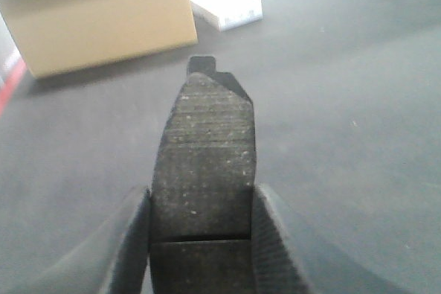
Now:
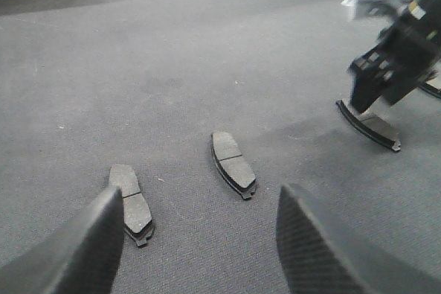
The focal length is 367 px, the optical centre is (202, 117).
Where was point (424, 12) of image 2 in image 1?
out of view
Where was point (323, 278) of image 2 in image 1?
on the gripper
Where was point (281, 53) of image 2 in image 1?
[404, 87]
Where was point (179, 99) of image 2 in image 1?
[293, 144]
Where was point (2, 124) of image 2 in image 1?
[131, 176]
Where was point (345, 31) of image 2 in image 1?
out of view
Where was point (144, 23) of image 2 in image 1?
[250, 69]
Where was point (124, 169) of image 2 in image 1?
hidden
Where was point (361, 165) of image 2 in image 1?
out of view
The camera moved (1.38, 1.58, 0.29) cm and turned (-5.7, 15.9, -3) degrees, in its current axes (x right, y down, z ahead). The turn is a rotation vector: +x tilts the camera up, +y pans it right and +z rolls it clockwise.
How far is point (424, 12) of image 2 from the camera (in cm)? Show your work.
Same point in image 1: out of view, so can't triangulate
Depth ≈ 39.8 cm
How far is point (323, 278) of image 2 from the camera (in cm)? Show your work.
Same point in image 1: it moves with the camera, so can't triangulate
Depth ≈ 9.0 cm
